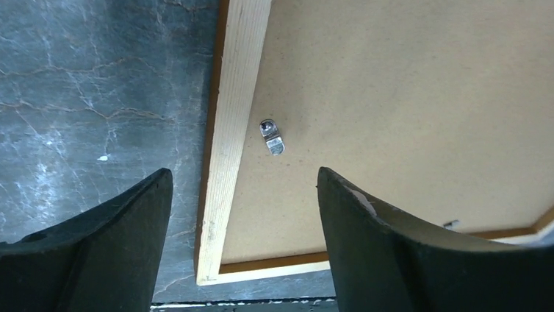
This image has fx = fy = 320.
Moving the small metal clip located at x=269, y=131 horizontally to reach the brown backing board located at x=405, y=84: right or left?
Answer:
right
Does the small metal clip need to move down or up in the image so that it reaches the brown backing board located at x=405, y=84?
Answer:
up
